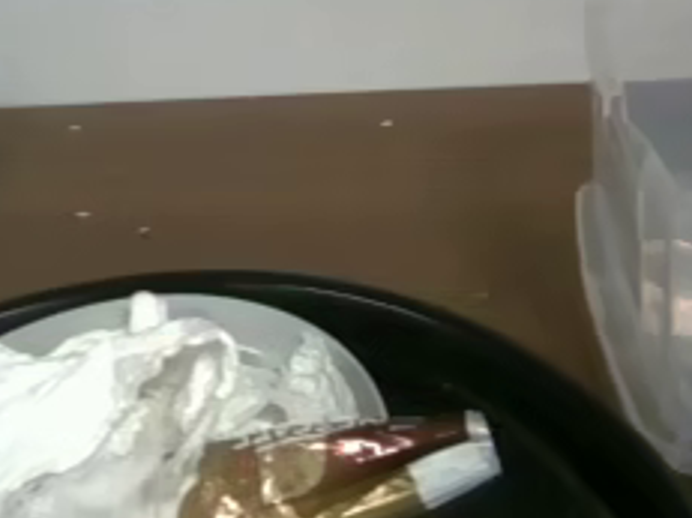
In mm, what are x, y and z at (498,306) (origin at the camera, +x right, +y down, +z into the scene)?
(63, 20, 415)

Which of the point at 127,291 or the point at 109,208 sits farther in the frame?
the point at 109,208

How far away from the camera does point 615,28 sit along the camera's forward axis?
0.585 meters

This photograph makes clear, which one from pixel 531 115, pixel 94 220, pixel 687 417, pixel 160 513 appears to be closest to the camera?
pixel 160 513

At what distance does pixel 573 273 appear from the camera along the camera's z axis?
0.431 m

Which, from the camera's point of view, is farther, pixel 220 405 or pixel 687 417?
pixel 687 417

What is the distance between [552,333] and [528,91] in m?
0.244

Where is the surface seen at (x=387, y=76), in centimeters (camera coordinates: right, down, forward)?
(2.6, -11.7, 61.7)

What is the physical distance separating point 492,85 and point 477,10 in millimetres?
50

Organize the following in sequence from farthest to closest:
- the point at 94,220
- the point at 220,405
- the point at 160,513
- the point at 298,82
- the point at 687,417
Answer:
the point at 298,82 → the point at 94,220 → the point at 687,417 → the point at 220,405 → the point at 160,513

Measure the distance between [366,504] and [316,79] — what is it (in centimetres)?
39.5

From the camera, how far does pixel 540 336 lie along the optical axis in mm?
395

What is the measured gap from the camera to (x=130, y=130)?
1.979ft

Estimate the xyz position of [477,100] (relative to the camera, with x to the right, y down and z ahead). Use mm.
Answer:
(79, -97, 593)

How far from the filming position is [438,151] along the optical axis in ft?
1.780

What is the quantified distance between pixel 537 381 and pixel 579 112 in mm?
268

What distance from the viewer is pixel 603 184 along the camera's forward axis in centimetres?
38.8

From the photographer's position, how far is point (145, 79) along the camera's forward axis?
0.634 metres

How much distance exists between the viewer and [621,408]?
0.357m

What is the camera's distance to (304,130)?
1.905 feet

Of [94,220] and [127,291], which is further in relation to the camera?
[94,220]

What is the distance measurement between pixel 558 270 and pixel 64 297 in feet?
0.700

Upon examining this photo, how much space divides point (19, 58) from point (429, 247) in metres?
0.338
